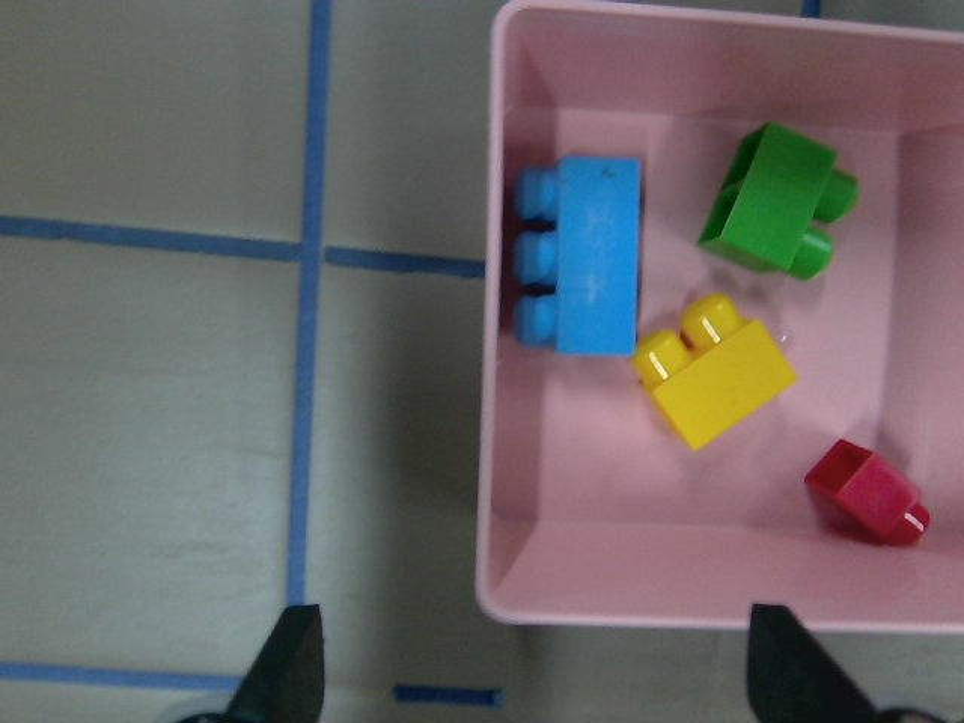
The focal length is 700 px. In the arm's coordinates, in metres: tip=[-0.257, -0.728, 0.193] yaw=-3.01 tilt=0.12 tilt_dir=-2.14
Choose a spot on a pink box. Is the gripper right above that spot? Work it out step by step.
Pink box: at (610, 526)
Where the gripper would land: (498, 508)
Offset right in the image ≈ 0.067 m
Offset up in the image ≈ -0.033 m
Image right, in the arm's axes = (cos(yaw), sin(yaw)) = (cos(-3.01), sin(-3.01)) = (-0.991, -0.131)
Image up, in the arm's axes = (-sin(yaw), cos(yaw)) = (0.131, -0.991)
Move = offset right * image right + offset up * image up = 0.067 * (-0.991, -0.131) + (-0.033) * (0.131, -0.991) = (-0.071, 0.024) m
Goal = tip + move = (-0.257, -0.728) + (-0.071, 0.024) = (-0.328, -0.704) m
Length of the move = sqrt((-0.071)^2 + 0.024^2) = 0.075 m
Lined up (within 0.02 m)? 0.075 >= 0.02, so no
